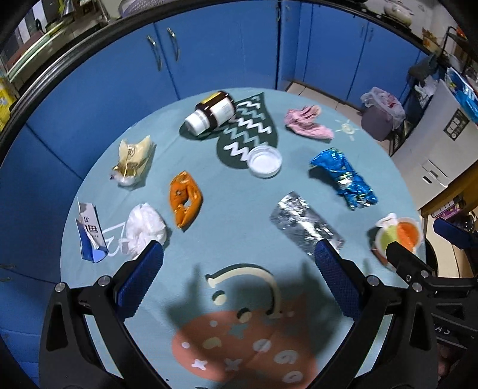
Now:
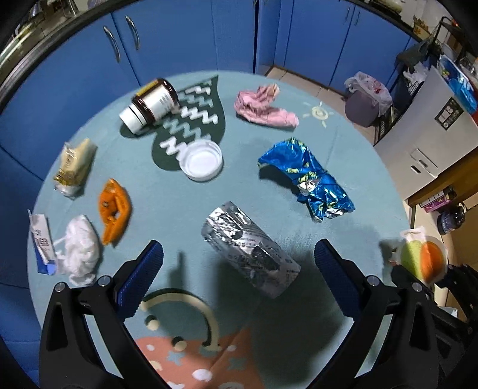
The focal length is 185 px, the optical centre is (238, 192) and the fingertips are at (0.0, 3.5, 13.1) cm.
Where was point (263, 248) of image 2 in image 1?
[320, 224]
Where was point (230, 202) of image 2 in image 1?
[294, 191]
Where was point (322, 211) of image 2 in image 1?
[356, 201]
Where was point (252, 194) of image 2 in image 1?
[304, 188]
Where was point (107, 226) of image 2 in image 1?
[177, 213]
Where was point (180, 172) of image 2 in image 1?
[245, 170]
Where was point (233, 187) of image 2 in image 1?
[289, 182]
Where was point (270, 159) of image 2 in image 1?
[318, 162]
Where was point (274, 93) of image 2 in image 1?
[317, 112]
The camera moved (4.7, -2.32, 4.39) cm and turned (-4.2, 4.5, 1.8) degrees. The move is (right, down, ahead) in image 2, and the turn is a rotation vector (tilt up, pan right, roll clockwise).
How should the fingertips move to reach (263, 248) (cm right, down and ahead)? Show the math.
In image 1: (320, 224)
Lens distortion: small
Without the rotation = (320, 224) rotated by (4.2, -4.5, -1.8) degrees = (303, 207)
Parallax in y = 207 − 248 = -41 px
Pixels from centre = 207 − 192 = 15 px
Depth = (focal length × move down − pixels from centre × move ahead) ÷ parallax = (185 × (-2.32) − 15 × 4.39) ÷ (-41) = (-429.2 − 65.85) ÷ (-41) = -495.05 ÷ (-41) = 12.1 cm
Right of the camera ≈ 1.7 cm
Down from the camera ≈ 3.8 cm
From the fingertips = (right, down, depth) − fingertips = (1.7, 3.8, 12.1) − (0.0, 3.5, 13.1) = (1.7, 0.3, -1.0) cm
Is that point where the fingertips would close? yes
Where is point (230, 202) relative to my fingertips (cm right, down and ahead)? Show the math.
In image 1: (294, 191)
Lens distortion: small
Without the rotation = (294, 191) rotated by (4.2, -4.5, -1.8) degrees = (278, 176)
Parallax in x = 278 − 230 = 48 px
Pixels from centre = 278 − 238 = 40 px
Depth = (focal length × move right − pixels from centre × move ahead) ÷ parallax = (185 × 4.7 − 40 × 4.39) ÷ 48 = (869.5 − 175.6) ÷ 48 = 693.9 ÷ 48 = 14.5 cm
Right of the camera = (x − centre x) × depth ÷ focal length = (230 − 238) × 14.5 ÷ 185 = -0.6 cm
Down from the camera = (y − centre y) × depth ÷ focal length = (202 − 192) × 14.5 ÷ 185 = 0.8 cm
From the fingertips = (right, down, depth) − fingertips = (-0.6, 0.8, 14.5) − (0.0, 3.5, 13.1) = (-0.6, -2.7, 1.4) cm
Is that point where the fingertips would close? no
